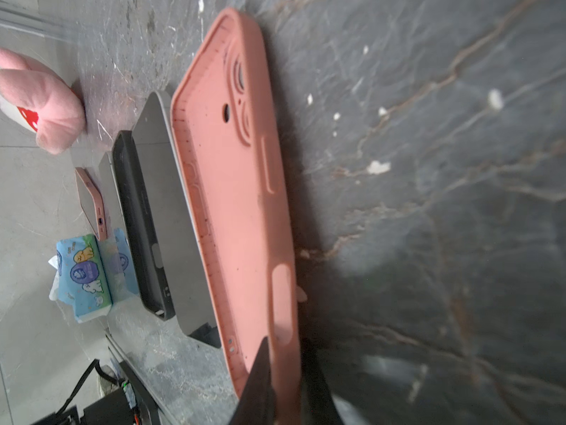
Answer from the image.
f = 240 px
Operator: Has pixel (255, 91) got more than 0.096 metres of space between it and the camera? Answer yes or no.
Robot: No.
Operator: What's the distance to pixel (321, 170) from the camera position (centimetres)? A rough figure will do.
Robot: 8 centimetres.
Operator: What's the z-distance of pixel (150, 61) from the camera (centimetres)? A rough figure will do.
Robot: 16 centimetres.
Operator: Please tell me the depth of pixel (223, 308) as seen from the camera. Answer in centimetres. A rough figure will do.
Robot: 13 centimetres.
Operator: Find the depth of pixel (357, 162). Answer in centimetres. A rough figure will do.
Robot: 7 centimetres.
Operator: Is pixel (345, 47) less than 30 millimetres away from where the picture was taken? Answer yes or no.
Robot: No.
